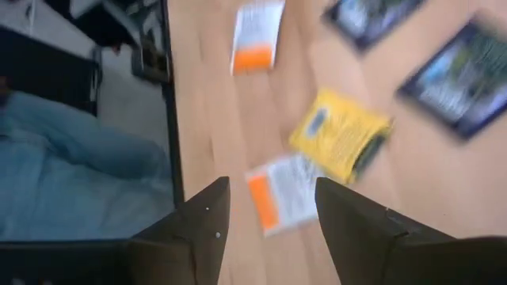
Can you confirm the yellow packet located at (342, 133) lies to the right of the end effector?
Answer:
Yes.
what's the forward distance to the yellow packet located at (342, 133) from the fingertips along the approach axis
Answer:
Roughly 12.5 cm.
